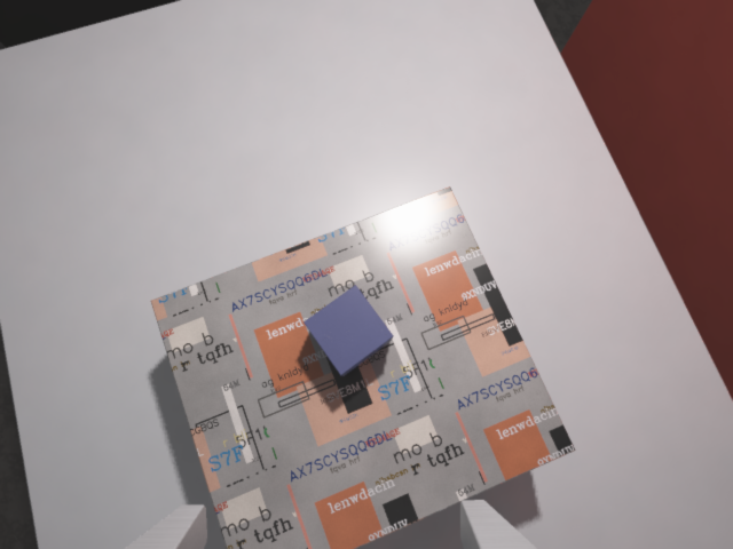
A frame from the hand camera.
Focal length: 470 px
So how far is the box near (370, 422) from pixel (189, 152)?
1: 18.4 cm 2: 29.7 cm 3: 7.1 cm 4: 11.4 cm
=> 2
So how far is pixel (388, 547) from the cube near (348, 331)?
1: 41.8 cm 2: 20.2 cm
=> 2
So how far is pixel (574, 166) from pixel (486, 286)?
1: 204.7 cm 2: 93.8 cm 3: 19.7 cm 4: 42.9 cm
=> 3
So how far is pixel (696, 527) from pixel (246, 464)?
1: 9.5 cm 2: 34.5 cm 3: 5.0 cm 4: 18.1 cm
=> 2
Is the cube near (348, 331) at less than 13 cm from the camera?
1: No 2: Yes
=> 1
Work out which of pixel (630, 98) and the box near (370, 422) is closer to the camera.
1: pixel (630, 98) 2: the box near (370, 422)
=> 2
